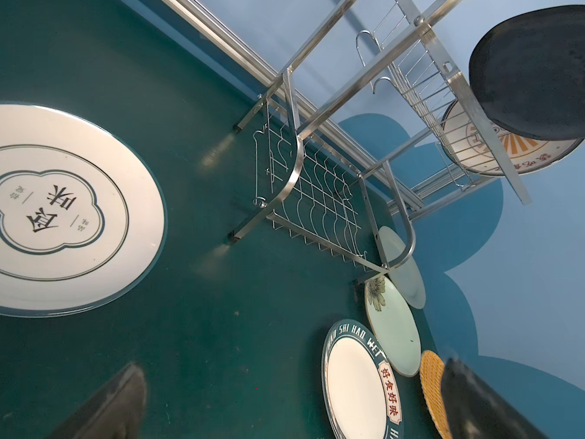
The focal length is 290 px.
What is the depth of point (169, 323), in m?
0.302
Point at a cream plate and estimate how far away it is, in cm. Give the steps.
Location: (25, 211)
Opposite edges: (23, 104), (23, 315)
Span in the image = 315 − 104 = 211 px
Physical span ≈ 18.5 cm
Distance = focal length × physical span / span in the image = 290 × 18.5 / 211 = 25.4 cm
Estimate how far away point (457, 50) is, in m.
0.644
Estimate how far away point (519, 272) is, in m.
0.726
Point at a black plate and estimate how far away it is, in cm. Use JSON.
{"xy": [553, 85], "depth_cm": 36.9}
